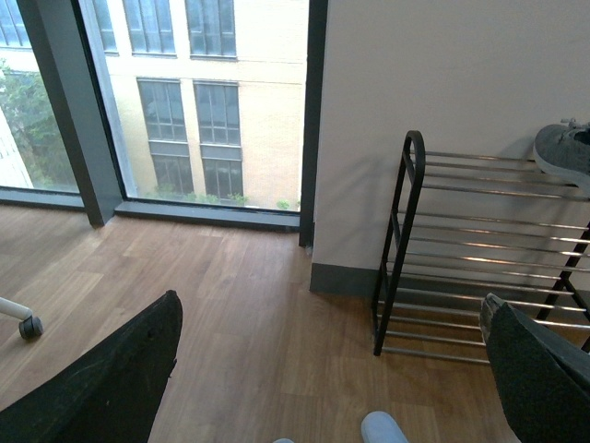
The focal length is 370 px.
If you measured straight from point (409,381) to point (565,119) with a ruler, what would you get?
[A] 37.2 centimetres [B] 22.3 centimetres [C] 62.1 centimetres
C
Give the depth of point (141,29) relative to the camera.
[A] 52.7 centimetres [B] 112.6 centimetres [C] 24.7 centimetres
B
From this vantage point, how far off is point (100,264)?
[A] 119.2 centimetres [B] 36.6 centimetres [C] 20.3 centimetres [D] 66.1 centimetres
A
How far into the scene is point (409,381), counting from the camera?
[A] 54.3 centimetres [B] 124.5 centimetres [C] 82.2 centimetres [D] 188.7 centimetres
C
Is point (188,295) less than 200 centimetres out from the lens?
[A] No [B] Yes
B
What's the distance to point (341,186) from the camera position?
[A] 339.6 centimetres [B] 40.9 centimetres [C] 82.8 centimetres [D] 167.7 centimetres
C
